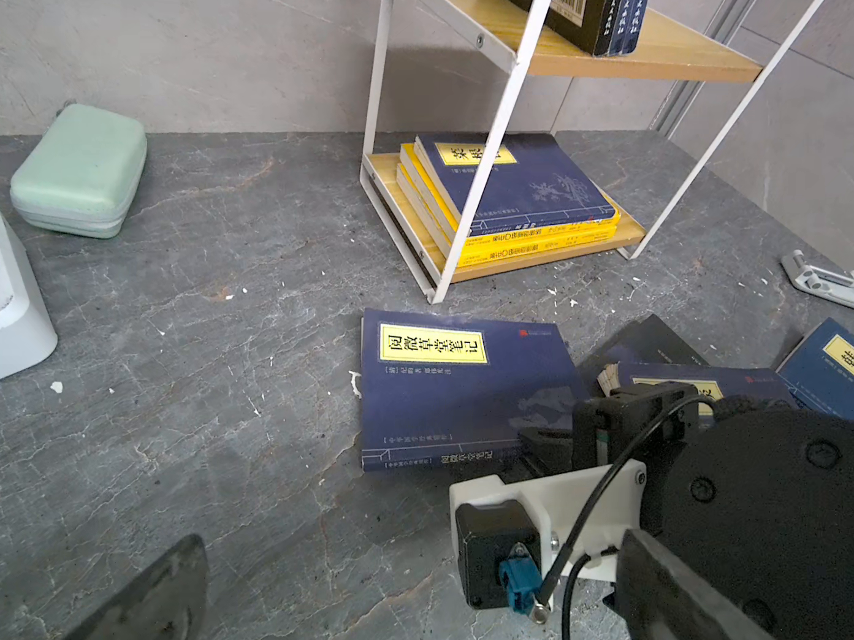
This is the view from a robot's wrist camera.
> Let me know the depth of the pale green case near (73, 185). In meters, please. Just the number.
0.344
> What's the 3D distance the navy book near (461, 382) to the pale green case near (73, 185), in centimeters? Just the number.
35.7
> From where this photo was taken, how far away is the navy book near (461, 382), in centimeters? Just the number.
32.8
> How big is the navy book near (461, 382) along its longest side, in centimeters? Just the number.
18.3
